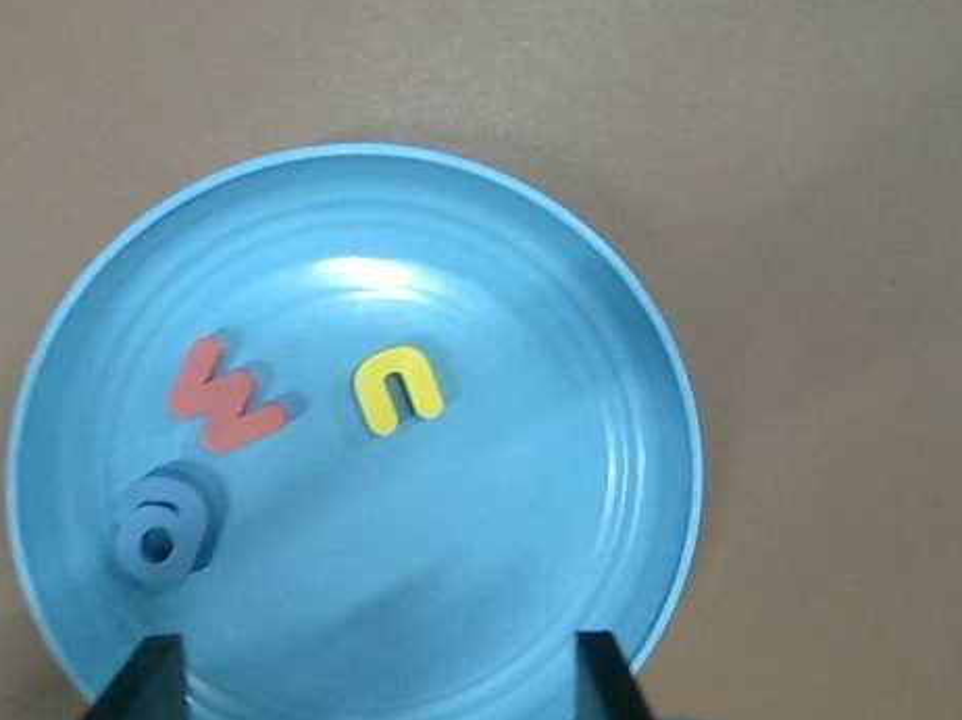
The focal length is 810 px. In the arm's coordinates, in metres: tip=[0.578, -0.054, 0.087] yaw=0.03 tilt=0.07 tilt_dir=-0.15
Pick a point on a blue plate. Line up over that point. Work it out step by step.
Blue plate: pixel (384, 608)
Where the gripper would land: (376, 518)
Error right in the picture ≈ 0.002 m
Error up in the picture ≈ -0.029 m
Picture right, in the arm's axes = (cos(yaw), sin(yaw)) = (cos(0.03), sin(0.03)) = (1.000, 0.030)
Picture up, in the arm's axes = (-sin(yaw), cos(yaw)) = (-0.030, 1.000)
Move = error right × picture right + error up × picture up = 0.002 × (1.000, 0.030) + (-0.029) × (-0.030, 1.000) = (0.003, -0.029) m
New position = tip + move = (0.578, -0.054) + (0.003, -0.029) = (0.581, -0.083) m
Distance to move = √(0.003² + (-0.029)²) = 0.029 m
Already lined up (within 0.02 m)? 0.029 ≥ 0.02, so no
